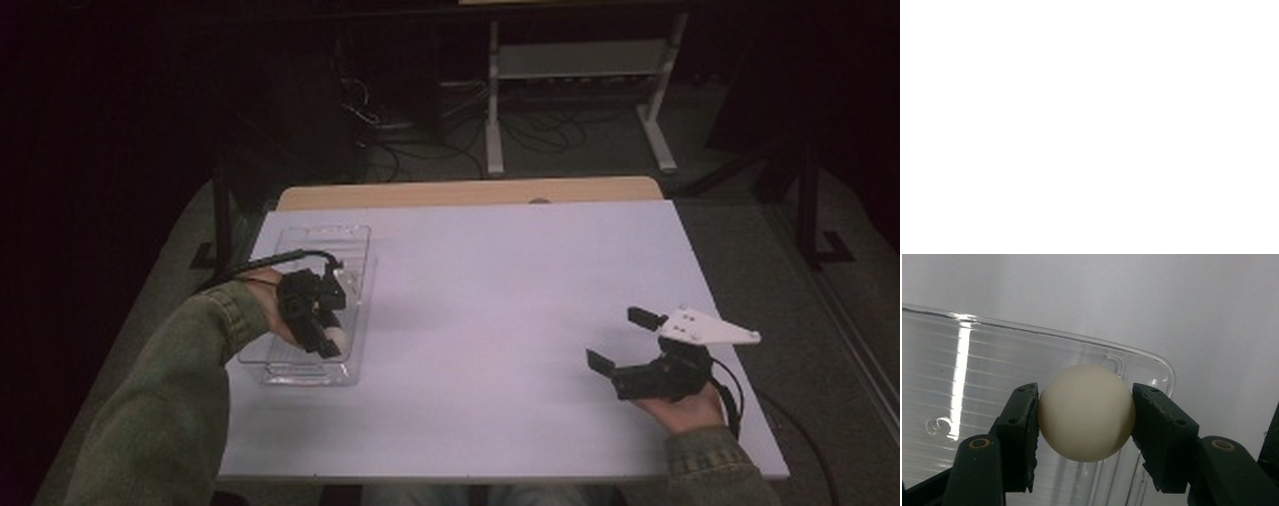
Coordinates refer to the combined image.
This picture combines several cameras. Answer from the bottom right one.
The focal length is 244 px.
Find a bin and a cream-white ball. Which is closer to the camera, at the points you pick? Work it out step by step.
Bin: at (911, 365), depth ≈ 17.8 cm
Cream-white ball: at (1087, 413), depth ≈ 7.9 cm
Depths: 7.9 < 17.8
Closer: cream-white ball
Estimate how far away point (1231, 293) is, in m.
0.174
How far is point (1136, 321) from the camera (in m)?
0.177
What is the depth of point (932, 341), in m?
0.175
